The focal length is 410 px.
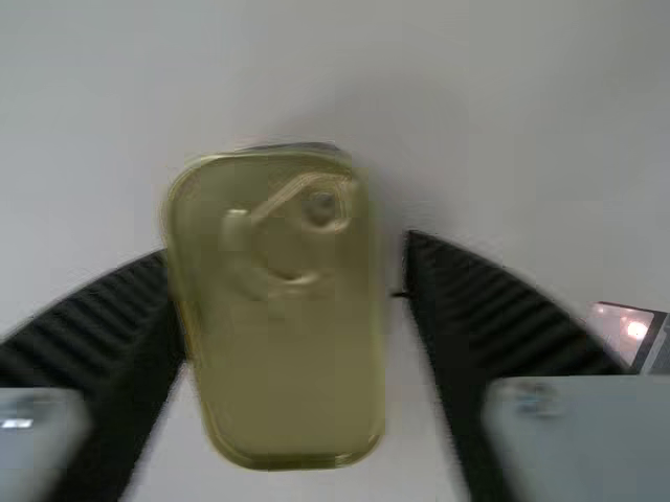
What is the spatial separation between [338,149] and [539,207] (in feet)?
0.263

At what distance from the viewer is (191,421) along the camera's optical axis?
0.635ft

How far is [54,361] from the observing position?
74mm

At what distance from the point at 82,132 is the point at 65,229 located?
0.040 m

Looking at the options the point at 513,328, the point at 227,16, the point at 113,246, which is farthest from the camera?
the point at 113,246

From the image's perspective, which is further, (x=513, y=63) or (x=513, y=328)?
(x=513, y=63)

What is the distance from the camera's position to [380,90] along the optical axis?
0.145m

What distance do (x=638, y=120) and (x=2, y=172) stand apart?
0.779 ft

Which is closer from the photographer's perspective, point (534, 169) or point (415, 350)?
point (534, 169)

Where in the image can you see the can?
(283, 366)

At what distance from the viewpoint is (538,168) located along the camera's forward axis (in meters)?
0.152

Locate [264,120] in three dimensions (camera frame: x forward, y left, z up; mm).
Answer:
(150, 26, 47)

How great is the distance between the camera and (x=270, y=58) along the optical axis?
0.467ft

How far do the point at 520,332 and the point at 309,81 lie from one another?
0.357 feet

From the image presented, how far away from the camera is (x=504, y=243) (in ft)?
0.529

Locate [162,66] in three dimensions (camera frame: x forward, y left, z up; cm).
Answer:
(14.3, 6.1, 6.5)

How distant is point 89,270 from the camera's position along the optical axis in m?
0.169

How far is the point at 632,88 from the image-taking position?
0.469ft
